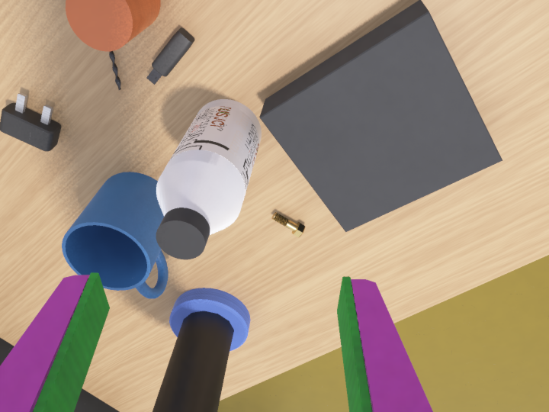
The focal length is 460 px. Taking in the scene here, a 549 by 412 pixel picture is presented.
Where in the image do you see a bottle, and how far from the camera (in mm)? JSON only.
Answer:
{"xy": [207, 177], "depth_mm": 291}

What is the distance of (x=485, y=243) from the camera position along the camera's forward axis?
43.2 cm

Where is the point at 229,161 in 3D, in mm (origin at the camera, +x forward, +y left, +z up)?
(309, 30, 30)

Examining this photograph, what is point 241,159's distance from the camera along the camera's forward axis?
12.75 inches

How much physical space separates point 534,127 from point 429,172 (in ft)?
0.307

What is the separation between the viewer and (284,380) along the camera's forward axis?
2.132m

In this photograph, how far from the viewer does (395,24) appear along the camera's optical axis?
31.0 cm

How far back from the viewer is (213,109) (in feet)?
1.186

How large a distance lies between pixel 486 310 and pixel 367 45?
1681 mm

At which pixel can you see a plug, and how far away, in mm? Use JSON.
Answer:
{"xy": [171, 55], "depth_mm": 348}

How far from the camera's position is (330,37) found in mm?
341

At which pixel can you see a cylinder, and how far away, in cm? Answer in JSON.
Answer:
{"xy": [110, 20], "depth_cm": 29.4}

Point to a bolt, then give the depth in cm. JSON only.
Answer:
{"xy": [290, 224], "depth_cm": 43.3}

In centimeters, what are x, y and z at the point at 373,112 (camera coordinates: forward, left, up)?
(33.1, -7.1, 6.7)

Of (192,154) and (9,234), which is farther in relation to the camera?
(9,234)

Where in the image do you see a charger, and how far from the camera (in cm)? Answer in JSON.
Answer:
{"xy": [30, 124], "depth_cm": 38.9}

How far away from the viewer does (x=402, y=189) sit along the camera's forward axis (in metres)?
0.365

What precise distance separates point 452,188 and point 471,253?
3.13 inches

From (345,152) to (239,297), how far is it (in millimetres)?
231

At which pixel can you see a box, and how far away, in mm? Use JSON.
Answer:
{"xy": [382, 121], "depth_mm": 334}

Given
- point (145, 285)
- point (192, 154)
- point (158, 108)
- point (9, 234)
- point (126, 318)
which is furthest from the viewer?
point (126, 318)

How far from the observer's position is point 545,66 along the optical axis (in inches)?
13.23

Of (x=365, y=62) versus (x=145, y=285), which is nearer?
(x=365, y=62)
